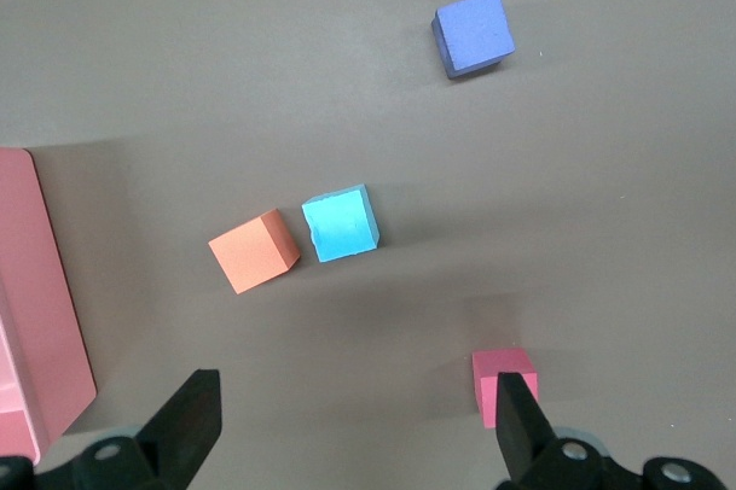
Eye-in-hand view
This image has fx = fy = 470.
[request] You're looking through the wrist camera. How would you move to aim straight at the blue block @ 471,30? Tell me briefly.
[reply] 8.4 cm right and 19.8 cm up, roughly.
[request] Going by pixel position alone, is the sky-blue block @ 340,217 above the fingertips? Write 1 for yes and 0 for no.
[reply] 1.
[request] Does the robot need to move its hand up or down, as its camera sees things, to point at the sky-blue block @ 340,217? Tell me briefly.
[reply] Up, in the image.
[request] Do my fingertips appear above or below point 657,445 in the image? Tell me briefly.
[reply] In the image, the fingertips are above point 657,445.
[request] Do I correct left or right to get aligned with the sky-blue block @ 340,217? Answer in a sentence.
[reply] I'm going with left.
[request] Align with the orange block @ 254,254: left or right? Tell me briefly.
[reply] Left for the orange block @ 254,254.
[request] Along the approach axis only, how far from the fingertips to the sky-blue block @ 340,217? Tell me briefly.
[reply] Approximately 28.9 cm.
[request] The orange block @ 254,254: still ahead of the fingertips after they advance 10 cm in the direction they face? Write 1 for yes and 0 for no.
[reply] 1
